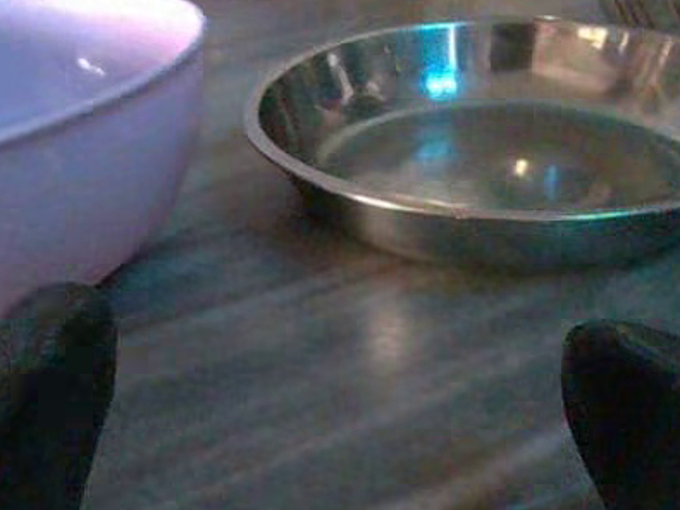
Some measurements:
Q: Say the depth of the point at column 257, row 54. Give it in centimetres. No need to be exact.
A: About 37 centimetres.
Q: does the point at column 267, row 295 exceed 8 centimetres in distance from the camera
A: yes
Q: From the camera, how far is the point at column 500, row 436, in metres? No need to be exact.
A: 0.14 metres.
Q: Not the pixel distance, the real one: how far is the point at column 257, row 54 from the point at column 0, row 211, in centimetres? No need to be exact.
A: Close to 26 centimetres.
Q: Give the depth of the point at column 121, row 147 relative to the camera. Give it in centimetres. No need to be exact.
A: I'd estimate 14 centimetres.
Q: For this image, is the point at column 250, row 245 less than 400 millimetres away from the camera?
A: yes
